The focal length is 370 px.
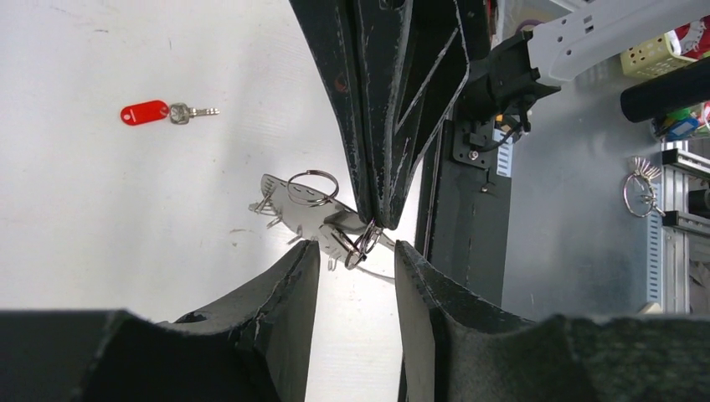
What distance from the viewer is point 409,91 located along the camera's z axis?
0.137 meters

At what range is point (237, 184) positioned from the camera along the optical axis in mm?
430

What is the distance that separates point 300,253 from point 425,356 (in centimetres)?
6.0

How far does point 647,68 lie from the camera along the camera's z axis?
67.4 cm

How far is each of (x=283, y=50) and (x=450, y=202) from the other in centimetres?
30.9

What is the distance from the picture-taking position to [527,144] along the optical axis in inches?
23.52

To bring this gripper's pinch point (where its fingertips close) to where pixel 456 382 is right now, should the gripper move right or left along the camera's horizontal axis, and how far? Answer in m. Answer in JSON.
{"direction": "right", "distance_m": 0.017}

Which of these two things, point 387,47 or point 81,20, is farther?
point 81,20

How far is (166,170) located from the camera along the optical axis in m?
0.406

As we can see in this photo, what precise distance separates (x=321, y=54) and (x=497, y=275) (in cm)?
49.8

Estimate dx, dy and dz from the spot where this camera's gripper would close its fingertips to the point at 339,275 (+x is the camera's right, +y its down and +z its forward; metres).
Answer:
(-0.024, 0.071, 0.310)

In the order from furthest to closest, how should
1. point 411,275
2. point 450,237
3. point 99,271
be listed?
point 450,237, point 99,271, point 411,275

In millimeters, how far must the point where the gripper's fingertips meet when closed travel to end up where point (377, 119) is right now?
54

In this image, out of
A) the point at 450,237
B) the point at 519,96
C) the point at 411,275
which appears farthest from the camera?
the point at 450,237

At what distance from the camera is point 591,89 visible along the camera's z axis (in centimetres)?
66.4

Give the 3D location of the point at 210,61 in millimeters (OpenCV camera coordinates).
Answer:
(-181, -172, 437)

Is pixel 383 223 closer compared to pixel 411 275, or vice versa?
pixel 411 275

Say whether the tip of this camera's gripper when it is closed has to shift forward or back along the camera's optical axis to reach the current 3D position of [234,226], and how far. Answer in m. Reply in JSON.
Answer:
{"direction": "forward", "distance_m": 0.274}

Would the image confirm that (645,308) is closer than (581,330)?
No

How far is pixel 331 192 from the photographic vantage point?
1.540ft

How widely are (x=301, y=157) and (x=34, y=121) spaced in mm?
278

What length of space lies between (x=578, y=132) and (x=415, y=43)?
0.623 m

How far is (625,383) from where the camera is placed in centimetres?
3.0

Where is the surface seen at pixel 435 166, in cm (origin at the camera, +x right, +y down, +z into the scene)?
(11.2, -5.6, 53.8)

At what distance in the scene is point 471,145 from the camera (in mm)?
545

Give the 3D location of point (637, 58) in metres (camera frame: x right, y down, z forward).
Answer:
(0.520, -0.273, 0.672)

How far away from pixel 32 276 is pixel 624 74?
96.4cm
